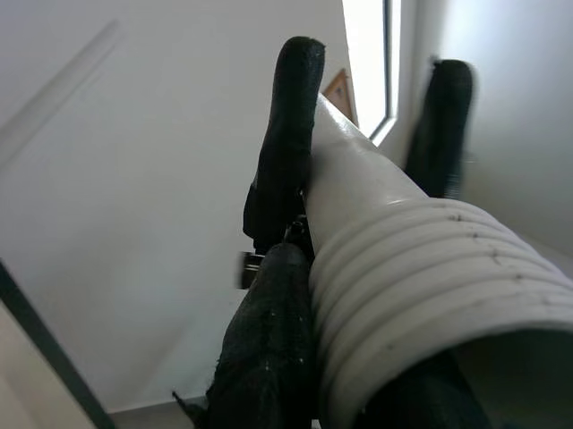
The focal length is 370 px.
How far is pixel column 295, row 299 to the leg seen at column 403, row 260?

approx. 2.0 cm

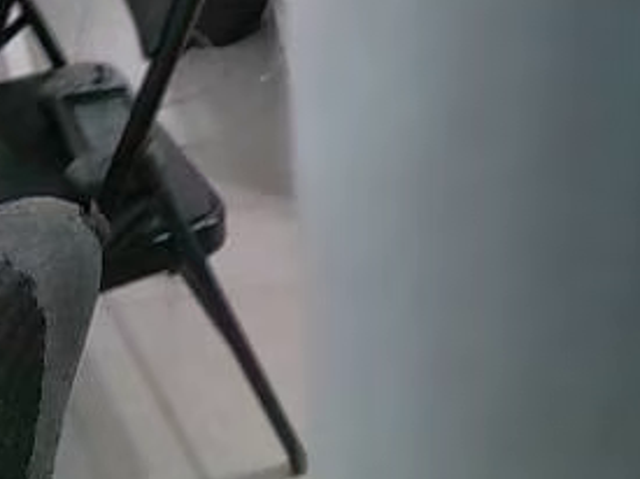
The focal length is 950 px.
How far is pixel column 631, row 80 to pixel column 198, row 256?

approx. 82.6 cm

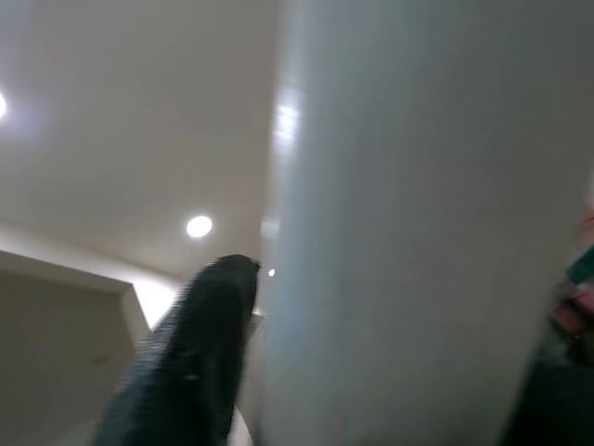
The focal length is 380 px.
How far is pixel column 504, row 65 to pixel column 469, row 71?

approx. 0.5 cm

